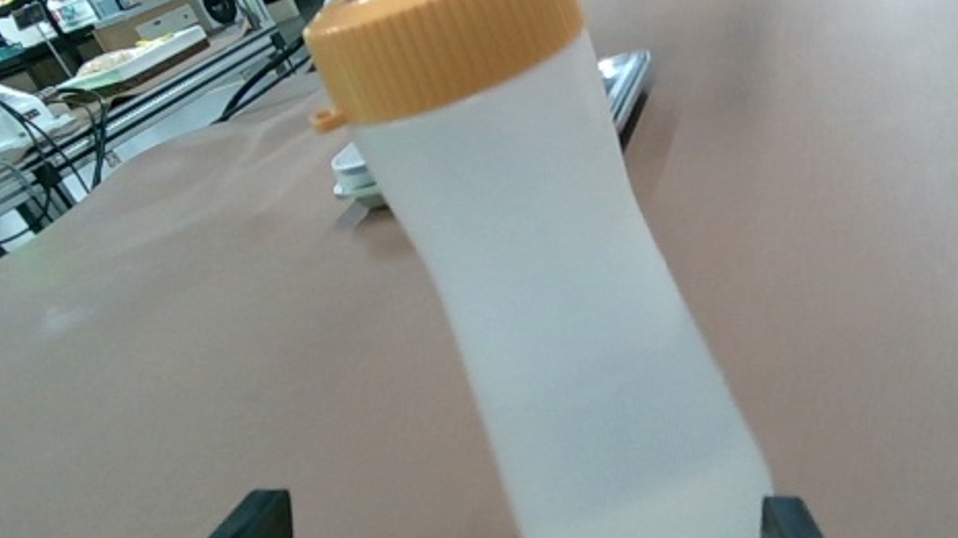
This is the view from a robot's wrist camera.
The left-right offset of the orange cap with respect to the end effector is 1 cm left.
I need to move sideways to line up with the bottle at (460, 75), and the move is 1 cm left.
